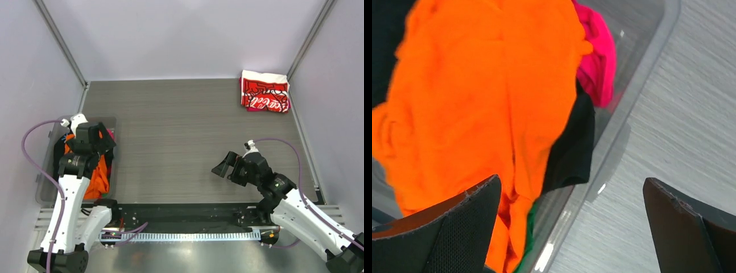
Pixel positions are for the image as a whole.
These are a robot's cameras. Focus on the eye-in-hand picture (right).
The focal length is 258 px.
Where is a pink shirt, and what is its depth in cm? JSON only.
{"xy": [599, 59], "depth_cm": 29.8}
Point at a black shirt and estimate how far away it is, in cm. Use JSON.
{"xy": [573, 147], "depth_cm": 26.4}
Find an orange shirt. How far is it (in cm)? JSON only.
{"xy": [481, 91], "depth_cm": 20.3}
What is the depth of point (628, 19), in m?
0.36
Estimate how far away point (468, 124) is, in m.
0.21
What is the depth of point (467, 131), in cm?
20.9
